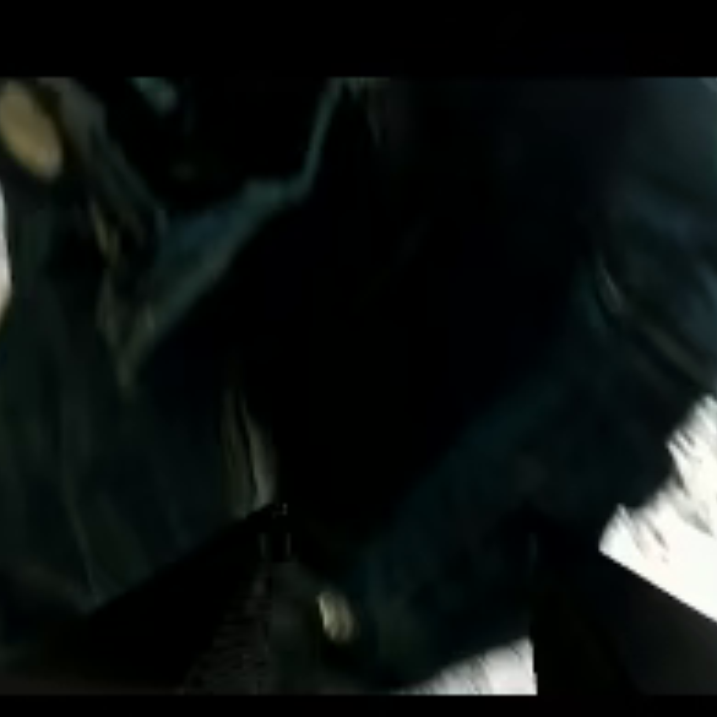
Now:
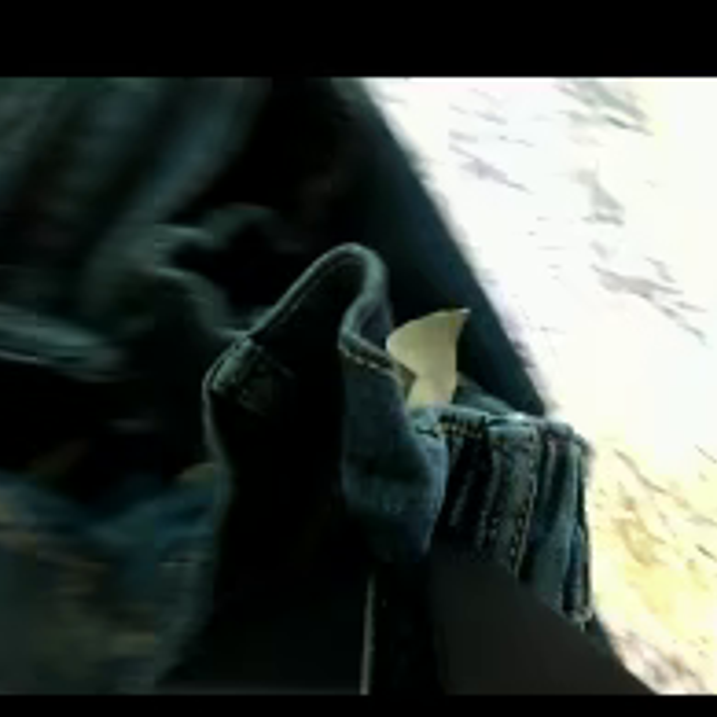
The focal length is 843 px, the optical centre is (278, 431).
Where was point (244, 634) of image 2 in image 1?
on the gripper
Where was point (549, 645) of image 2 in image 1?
on the gripper
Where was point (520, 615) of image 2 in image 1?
on the gripper
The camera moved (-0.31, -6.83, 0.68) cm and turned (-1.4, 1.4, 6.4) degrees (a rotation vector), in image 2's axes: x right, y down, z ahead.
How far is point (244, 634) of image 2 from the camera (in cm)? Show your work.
Same point in image 1: it moves with the camera, so can't triangulate
Depth: about 11.0 cm
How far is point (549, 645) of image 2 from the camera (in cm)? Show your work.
Same point in image 1: it moves with the camera, so can't triangulate
Depth: about 10.7 cm
